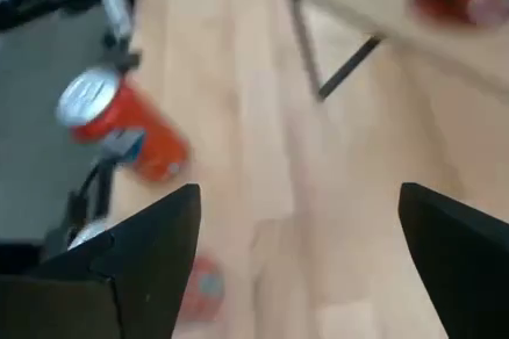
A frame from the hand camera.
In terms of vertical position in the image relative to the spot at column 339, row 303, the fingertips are further up.
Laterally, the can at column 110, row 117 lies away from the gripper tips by 0.138 metres to the left.
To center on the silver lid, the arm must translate left.
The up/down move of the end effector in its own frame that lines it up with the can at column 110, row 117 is 0.039 metres down.
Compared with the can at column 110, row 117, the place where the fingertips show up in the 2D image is lower.
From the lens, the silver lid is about 0.309 metres away.
